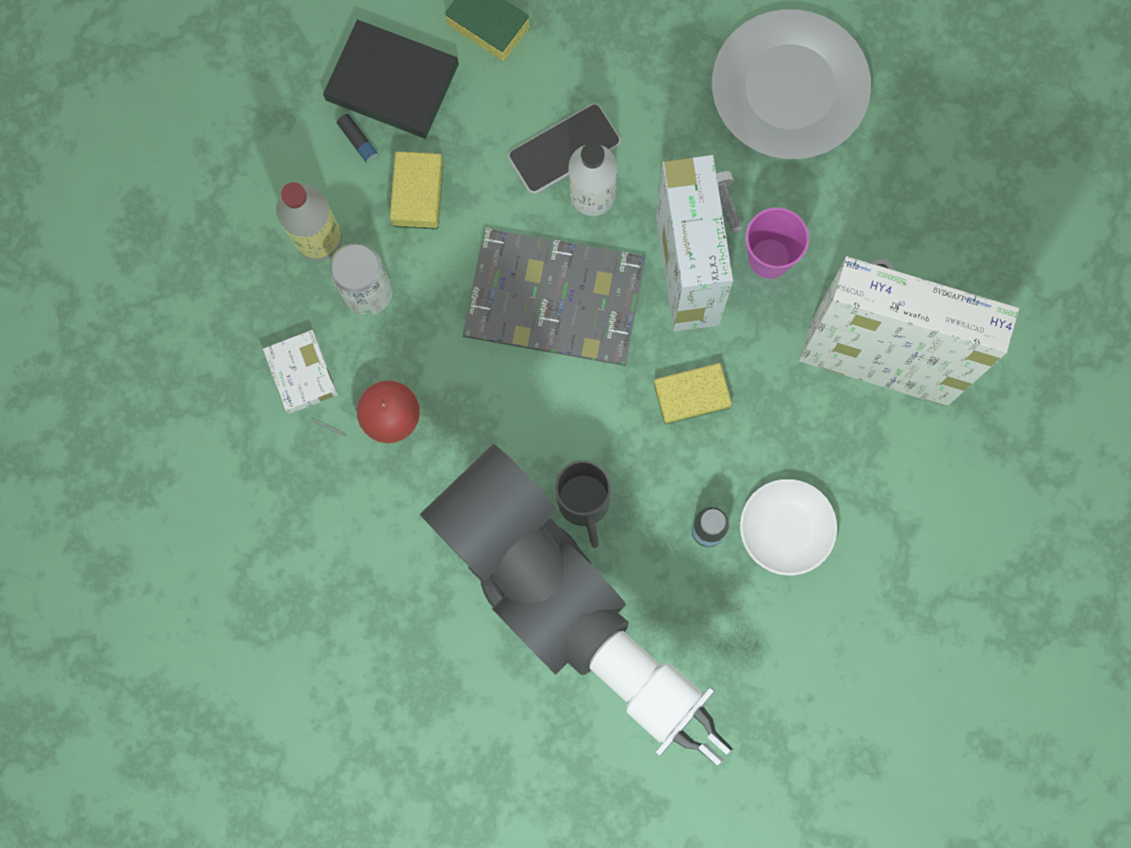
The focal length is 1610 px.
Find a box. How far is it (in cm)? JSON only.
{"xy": [300, 371], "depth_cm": 209.6}
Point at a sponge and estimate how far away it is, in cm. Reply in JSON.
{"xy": [489, 24], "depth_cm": 216.8}
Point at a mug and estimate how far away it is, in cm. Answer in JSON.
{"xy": [583, 496], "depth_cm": 208.1}
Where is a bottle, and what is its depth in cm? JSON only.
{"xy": [710, 527], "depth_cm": 198.1}
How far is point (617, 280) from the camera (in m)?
2.13
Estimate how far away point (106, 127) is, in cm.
219.0
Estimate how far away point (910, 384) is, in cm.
205.1
